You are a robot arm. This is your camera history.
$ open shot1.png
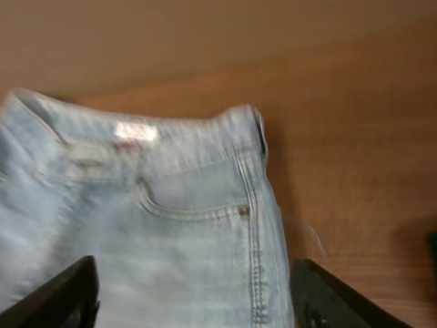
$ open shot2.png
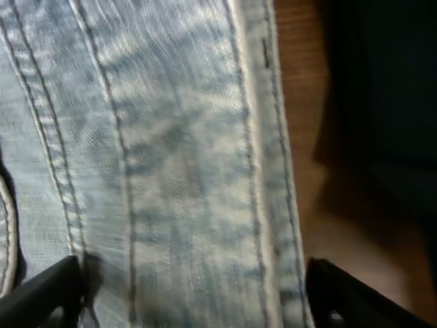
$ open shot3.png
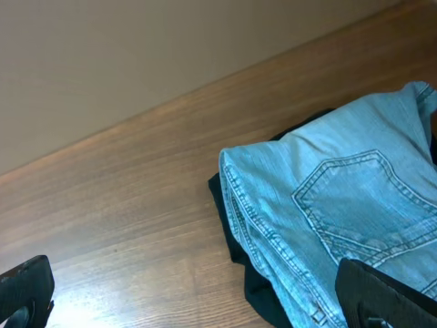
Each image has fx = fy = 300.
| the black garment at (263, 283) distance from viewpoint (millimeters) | 322 |
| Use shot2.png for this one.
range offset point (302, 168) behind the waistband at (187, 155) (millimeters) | 33 |
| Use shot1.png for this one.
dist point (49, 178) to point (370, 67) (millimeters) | 373 |
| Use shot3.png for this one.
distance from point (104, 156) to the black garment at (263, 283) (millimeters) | 365 |
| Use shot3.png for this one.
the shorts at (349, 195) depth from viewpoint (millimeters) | 337 |
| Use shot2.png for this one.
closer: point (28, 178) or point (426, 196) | point (426, 196) |
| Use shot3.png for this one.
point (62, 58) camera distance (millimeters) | 415 |
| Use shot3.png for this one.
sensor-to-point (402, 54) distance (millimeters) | 462 |
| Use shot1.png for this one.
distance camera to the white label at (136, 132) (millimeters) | 338 |
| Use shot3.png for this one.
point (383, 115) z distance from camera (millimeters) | 337 |
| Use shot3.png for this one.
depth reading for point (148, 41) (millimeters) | 434 |
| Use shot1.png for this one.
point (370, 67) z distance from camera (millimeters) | 300 |
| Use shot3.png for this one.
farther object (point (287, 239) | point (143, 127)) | point (143, 127) |
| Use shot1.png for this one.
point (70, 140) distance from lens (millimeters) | 360 |
